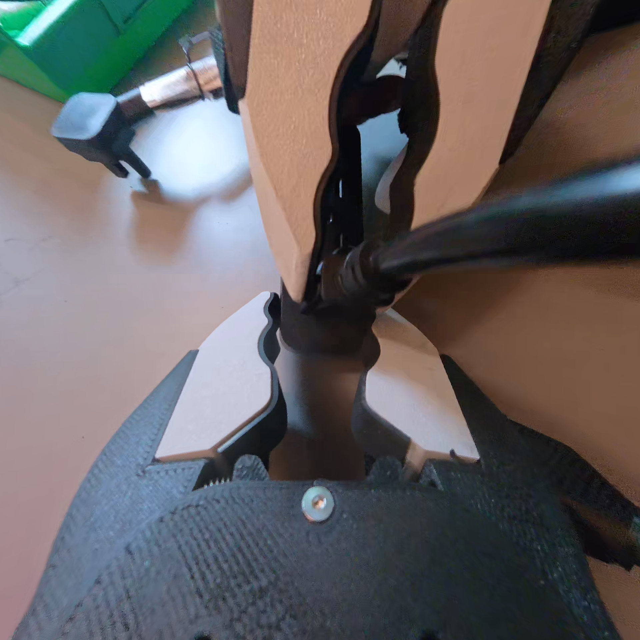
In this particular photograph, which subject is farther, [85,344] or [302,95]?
[85,344]

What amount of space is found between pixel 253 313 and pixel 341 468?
0.09 m

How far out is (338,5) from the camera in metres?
0.06

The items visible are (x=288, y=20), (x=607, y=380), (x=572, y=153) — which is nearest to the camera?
(x=288, y=20)

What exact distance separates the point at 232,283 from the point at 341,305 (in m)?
0.08

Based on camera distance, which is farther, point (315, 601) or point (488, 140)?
point (488, 140)

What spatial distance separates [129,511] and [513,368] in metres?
0.16

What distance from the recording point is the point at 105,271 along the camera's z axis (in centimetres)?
17.6

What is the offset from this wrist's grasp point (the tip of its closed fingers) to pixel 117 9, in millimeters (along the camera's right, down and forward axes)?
(-141, -208, 44)

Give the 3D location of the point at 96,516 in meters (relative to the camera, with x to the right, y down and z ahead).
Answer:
(-0.042, 0.037, 0.051)

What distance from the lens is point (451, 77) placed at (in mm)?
68

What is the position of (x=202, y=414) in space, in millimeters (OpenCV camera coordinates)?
(-31, 25, 71)

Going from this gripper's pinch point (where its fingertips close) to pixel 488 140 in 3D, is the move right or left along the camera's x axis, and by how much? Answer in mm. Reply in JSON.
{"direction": "right", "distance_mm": 47}

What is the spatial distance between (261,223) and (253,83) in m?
0.11

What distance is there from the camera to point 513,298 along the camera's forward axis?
142 mm

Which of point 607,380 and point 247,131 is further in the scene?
point 607,380

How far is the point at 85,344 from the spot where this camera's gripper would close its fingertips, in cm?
14.6

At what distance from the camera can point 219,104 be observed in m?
0.20

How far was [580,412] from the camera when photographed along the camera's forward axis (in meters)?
0.12

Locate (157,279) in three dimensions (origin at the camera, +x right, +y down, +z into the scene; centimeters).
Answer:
(-10.3, -2.6, 17.0)

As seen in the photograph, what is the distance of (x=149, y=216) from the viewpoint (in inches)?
7.22

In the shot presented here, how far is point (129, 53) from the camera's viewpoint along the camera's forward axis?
213 millimetres

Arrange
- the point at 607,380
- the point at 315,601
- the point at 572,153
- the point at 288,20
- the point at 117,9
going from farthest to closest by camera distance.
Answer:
the point at 117,9 → the point at 572,153 → the point at 607,380 → the point at 288,20 → the point at 315,601

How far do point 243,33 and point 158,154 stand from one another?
0.586 ft

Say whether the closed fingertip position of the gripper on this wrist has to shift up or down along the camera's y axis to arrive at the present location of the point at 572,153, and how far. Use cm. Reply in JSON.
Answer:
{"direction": "up", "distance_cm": 9.0}

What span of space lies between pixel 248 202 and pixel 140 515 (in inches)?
6.74

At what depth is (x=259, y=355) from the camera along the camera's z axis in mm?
90
